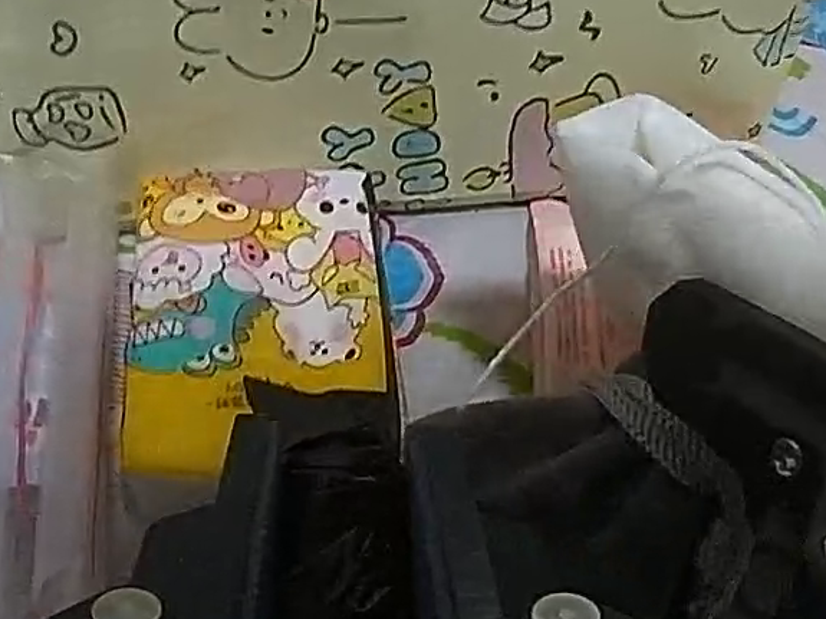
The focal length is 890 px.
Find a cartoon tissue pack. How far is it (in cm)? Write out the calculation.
Location: (247, 319)
Opposite edges: (124, 328), (387, 328)
Span in the image = 387 - 124 = 263 px
True span ≈ 4.8 cm
Depth = focal length · true span / span in the image = 890 · 4.8 / 263 = 16.2 cm
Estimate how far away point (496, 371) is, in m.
0.19
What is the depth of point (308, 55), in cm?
18.0
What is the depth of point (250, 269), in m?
0.17
